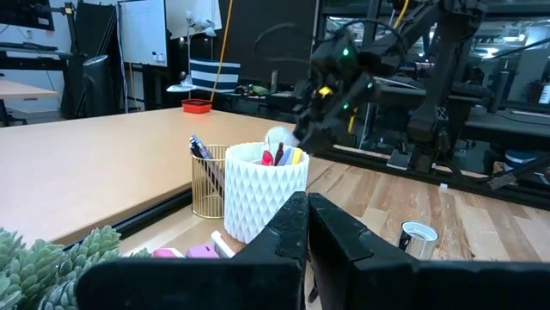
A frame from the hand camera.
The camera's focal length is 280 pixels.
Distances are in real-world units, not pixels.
Length of the straight line joining pixel (492, 237) and pixel (253, 220)? Roughly is fine. Reply in plain English.
Answer: Just about 409 mm.
Could you estimate how far pixel (536, 71) is from the camera? Roughly is fine. Reply in plain English.
Answer: Around 1734 mm.
Say the depth of pixel (253, 220). Roughly is fine. Reply in plain English.
Answer: 357 mm from the camera.
Could you work out the distance between pixel (213, 97) and pixel (536, 71)? Roughly is fine. Reply in plain English.
Answer: Best guess: 2466 mm.
